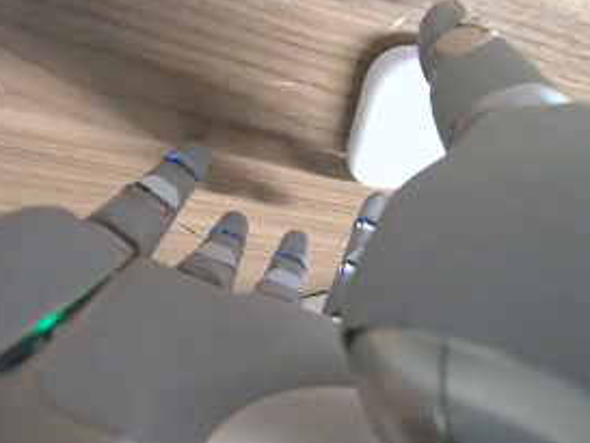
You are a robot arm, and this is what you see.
Q: Please report the distance between the lens and the surface at (50, 139).
A: 20.0 centimetres, roughly.
Q: What's the camera's distance to the surface at (232, 87)?
A: I'd estimate 17.8 centimetres.
Q: What distance separates the surface at (262, 14) from the camera?
A: Roughly 15.3 centimetres from the viewpoint.
Q: How far into the scene is the surface at (575, 29), counting from the camera?
A: Its depth is about 15.8 centimetres.
